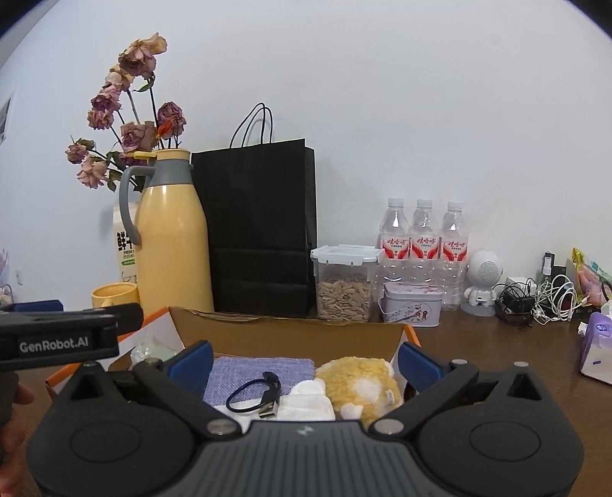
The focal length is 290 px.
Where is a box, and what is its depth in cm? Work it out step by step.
Pixel: (345, 270)
Edges: (315, 280), (373, 284)
Apparent size = sqrt((373 - 315)^2 + (284 - 280)^2) = 58 px
Real size: about 10.2 cm
Depth = focal length * real size / apparent size = 290 * 10.2 / 58 = 51.0 cm
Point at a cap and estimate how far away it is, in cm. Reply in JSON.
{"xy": [394, 200], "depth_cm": 53.6}
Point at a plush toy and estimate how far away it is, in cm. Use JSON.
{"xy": [362, 388], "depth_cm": 18.0}
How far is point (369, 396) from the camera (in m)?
0.177
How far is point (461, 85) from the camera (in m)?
0.458
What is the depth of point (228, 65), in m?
0.539
